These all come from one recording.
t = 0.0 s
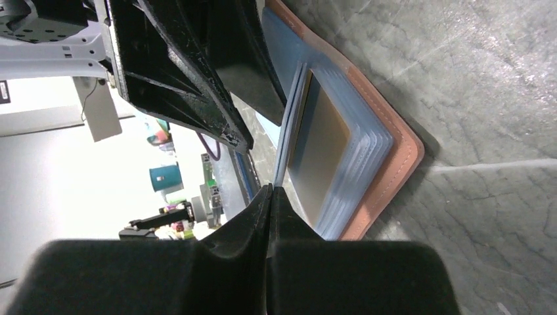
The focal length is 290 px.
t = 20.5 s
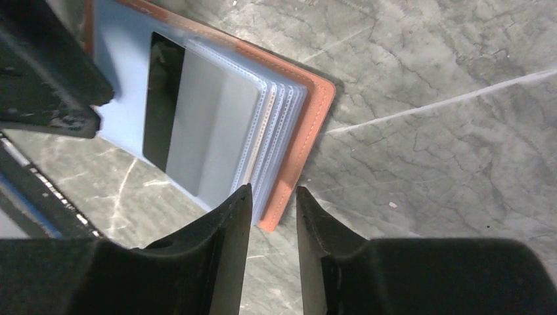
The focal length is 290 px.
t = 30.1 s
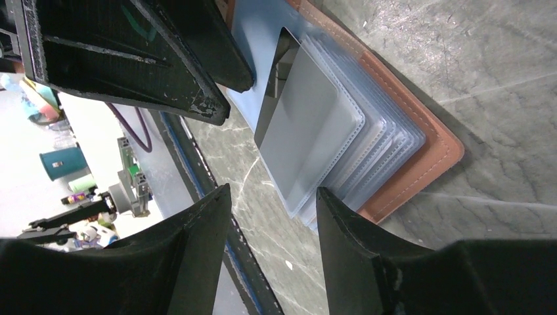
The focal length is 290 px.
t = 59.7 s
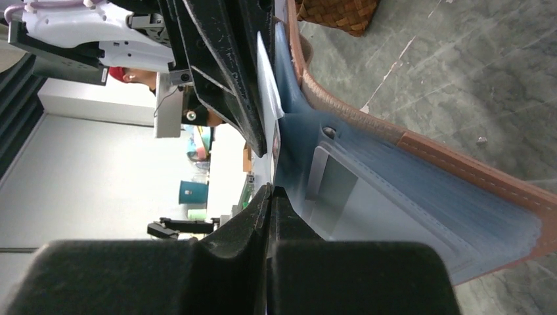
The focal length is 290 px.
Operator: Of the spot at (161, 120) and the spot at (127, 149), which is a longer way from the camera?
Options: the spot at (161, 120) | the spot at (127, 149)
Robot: the spot at (127, 149)
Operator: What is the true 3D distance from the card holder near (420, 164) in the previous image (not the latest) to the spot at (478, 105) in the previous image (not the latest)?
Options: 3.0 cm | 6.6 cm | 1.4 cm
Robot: 3.0 cm
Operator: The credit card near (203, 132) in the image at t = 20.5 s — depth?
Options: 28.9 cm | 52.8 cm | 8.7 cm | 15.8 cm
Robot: 15.8 cm
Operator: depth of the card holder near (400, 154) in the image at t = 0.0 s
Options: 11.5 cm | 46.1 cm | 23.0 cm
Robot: 11.5 cm
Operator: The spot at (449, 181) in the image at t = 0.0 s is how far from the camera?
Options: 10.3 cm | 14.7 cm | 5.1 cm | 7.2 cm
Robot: 10.3 cm
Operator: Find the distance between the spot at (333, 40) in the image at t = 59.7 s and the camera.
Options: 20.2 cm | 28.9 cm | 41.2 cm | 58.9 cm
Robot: 41.2 cm
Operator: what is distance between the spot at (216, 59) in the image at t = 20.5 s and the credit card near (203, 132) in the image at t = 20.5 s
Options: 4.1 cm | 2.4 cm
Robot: 4.1 cm
